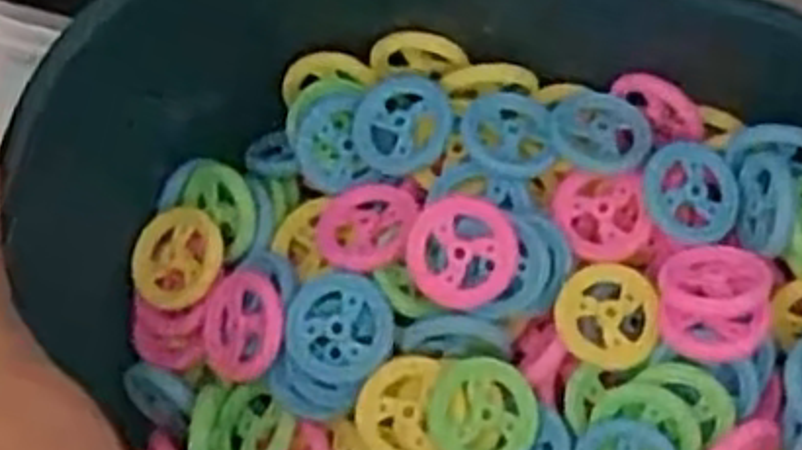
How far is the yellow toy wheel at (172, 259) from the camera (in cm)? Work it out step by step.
Edges: (177, 206), (177, 311)
True size ≈ 3.1 cm
Size in the image = 311 − 206 = 105 px
Focal length ≈ 1200 px
Distance = focal length × true size / size in the image = 1200 × 3.1 / 105 = 35.4 cm
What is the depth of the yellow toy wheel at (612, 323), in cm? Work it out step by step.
Edges: (607, 262), (607, 371)
True size ≈ 3.0 cm
Size in the image = 371 − 262 = 109 px
Distance = focal length × true size / size in the image = 1200 × 3.0 / 109 = 33.0 cm
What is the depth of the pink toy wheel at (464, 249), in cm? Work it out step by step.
Edges: (462, 194), (462, 310)
True size ≈ 3.1 cm
Size in the image = 310 − 194 = 116 px
Distance = focal length × true size / size in the image = 1200 × 3.1 / 116 = 32.1 cm
